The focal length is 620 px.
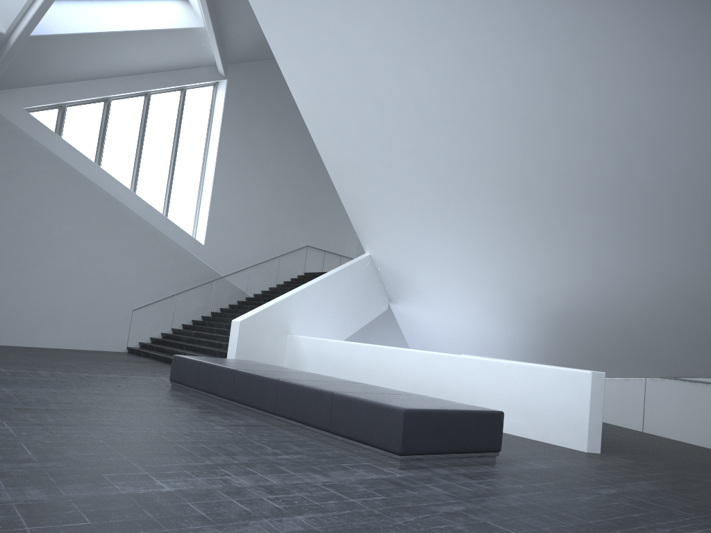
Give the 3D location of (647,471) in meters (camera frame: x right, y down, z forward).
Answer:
(3.45, 2.42, 7.27)

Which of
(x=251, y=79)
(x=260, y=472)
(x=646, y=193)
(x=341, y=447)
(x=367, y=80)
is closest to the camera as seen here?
(x=260, y=472)

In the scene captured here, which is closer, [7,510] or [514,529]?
[7,510]

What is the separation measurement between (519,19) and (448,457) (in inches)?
230

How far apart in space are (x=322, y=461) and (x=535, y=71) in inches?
244

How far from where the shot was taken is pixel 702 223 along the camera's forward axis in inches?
333

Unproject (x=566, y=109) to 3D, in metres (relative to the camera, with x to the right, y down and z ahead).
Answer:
(3.02, -2.26, 8.83)

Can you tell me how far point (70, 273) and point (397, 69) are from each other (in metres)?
11.1

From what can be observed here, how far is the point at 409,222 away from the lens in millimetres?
15007

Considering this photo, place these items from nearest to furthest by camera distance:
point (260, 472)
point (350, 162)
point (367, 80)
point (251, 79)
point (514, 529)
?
point (514, 529), point (260, 472), point (367, 80), point (350, 162), point (251, 79)

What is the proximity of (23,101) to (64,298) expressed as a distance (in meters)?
5.26

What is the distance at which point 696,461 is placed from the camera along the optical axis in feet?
28.4

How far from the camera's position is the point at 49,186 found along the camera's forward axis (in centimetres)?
1651

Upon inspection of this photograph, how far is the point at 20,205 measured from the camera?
15915 mm

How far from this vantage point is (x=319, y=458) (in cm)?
590

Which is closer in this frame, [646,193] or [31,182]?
[646,193]

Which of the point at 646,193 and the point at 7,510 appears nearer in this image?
the point at 7,510

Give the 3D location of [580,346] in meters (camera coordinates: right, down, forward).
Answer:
(4.79, 1.71, 13.12)

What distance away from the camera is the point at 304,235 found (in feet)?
81.3

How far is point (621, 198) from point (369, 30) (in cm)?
518

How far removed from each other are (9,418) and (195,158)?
52.5 ft

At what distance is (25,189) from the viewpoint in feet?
52.5

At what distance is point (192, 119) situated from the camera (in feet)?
68.8
